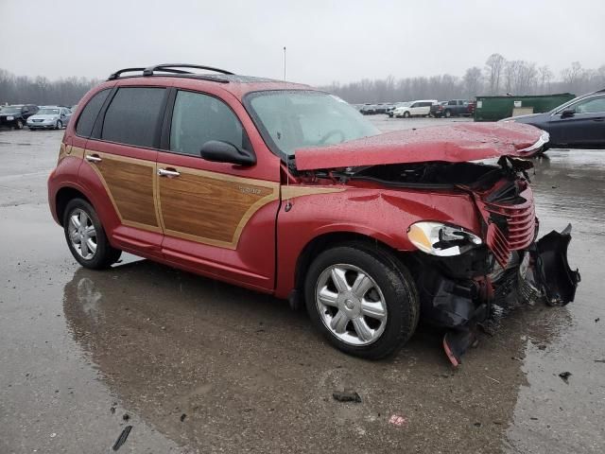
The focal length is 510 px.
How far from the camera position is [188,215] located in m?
4.01

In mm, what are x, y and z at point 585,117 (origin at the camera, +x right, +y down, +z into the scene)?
(6783, -2616, 12305)

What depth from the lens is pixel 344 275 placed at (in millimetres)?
3285

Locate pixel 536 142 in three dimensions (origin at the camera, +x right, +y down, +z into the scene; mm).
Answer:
(1537, -556, 3375)

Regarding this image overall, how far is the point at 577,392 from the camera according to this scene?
2922mm

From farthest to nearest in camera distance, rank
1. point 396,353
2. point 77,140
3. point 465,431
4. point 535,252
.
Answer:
point 77,140 → point 535,252 → point 396,353 → point 465,431

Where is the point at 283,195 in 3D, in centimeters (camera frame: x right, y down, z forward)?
(-13, -22, 350)

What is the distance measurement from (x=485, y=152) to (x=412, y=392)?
1.43 meters

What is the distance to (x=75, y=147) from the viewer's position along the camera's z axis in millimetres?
4934

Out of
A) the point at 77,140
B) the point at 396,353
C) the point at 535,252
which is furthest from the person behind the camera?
the point at 77,140

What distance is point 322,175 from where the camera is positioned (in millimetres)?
3502

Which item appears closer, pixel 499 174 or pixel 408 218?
pixel 408 218

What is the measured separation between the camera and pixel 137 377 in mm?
3143

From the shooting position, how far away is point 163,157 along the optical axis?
414 cm

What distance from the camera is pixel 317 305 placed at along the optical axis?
11.3 feet

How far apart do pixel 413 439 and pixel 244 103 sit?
101 inches

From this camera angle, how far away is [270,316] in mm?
4023

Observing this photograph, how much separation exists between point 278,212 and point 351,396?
130 centimetres

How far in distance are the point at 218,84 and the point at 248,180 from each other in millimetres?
913

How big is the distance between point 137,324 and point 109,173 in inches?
57.9

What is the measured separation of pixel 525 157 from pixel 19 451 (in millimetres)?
3291

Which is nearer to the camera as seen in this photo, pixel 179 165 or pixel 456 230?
pixel 456 230

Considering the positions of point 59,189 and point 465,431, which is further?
point 59,189
